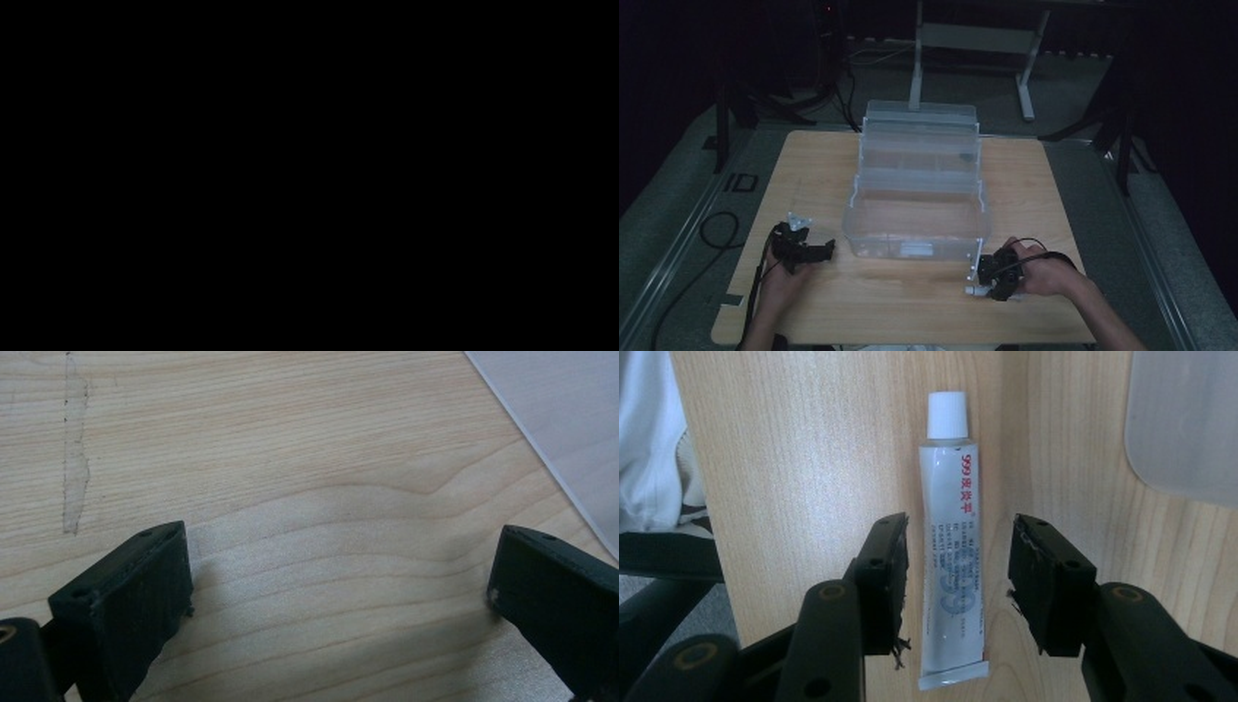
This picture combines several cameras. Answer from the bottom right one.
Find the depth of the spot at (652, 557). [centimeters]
30.3 cm

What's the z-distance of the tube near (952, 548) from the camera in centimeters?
12.4 cm

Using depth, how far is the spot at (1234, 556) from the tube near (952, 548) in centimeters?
13.4 cm

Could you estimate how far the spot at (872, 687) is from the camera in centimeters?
16.1 cm

